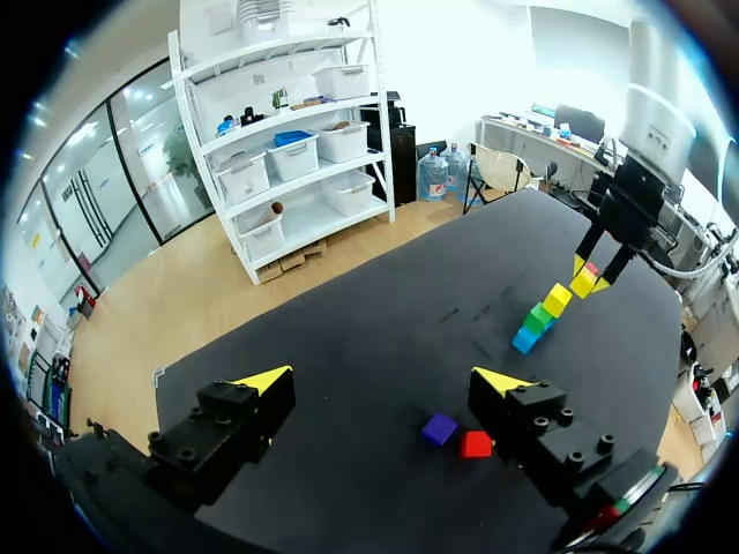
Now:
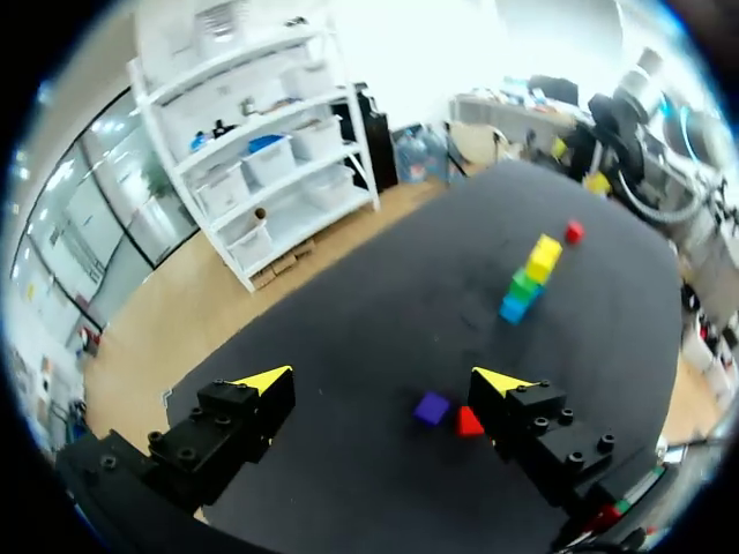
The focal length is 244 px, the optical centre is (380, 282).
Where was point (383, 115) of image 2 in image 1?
[411, 128]
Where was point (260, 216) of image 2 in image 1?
[276, 210]
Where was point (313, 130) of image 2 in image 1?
[340, 133]
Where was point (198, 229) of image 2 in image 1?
[212, 212]
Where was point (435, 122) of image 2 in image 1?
[461, 142]
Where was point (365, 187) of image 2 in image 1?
[383, 198]
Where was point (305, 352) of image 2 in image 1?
[309, 355]
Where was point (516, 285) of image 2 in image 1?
[531, 316]
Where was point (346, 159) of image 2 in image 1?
[369, 167]
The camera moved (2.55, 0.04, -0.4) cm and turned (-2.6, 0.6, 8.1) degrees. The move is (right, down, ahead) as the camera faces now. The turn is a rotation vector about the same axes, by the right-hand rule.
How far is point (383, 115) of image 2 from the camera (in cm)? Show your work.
Match in image 1: (411, 128)
Lens distortion: too large to triangulate
Depth by eye ≈ 152.8 cm
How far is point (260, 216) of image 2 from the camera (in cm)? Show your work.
Match in image 1: (276, 210)
Lens distortion: too large to triangulate
Depth by eye ≈ 125.9 cm
